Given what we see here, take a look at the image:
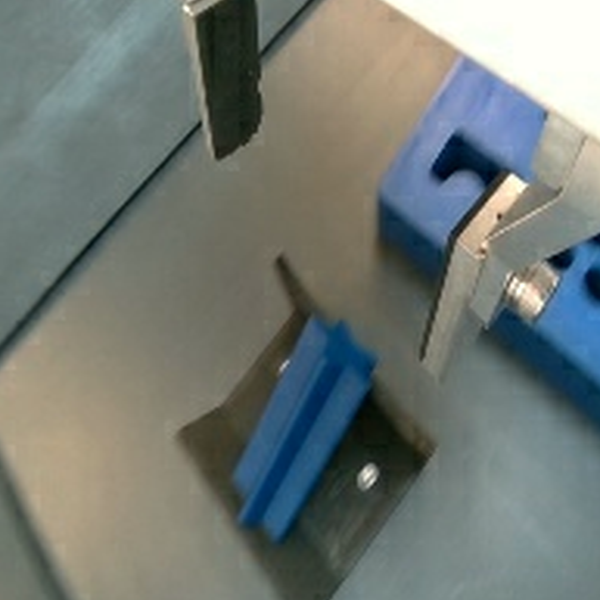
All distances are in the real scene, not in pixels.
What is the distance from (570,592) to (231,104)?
0.284 meters

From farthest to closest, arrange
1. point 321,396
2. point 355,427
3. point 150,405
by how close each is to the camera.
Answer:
1. point 150,405
2. point 355,427
3. point 321,396

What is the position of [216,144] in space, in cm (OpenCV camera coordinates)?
(-2.7, -3.8, 15.8)

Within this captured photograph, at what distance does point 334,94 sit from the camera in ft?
1.301

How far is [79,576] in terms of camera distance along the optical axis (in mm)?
330

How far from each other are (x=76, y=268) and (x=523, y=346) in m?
0.337

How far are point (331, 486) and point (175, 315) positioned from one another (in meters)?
0.152

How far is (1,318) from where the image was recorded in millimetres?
378

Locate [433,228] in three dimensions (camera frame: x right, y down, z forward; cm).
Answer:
(8.3, -3.3, 30.0)

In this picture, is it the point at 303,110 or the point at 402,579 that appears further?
the point at 303,110

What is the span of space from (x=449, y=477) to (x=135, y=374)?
0.230 m

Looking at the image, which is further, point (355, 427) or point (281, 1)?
point (281, 1)

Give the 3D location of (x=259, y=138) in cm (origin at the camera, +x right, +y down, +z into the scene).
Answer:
(-3.3, -9.8, 39.7)

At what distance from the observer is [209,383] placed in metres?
0.351

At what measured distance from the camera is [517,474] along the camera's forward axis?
302mm

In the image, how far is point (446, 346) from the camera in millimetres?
125

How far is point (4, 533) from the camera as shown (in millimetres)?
332

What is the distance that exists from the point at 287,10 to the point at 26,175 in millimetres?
230

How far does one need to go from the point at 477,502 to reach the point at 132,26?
0.356 meters

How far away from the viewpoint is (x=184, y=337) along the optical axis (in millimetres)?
363

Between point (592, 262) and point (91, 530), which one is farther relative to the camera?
point (91, 530)

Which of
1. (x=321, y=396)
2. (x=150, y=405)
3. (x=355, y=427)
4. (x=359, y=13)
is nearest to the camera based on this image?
(x=321, y=396)

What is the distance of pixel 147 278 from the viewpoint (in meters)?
0.381
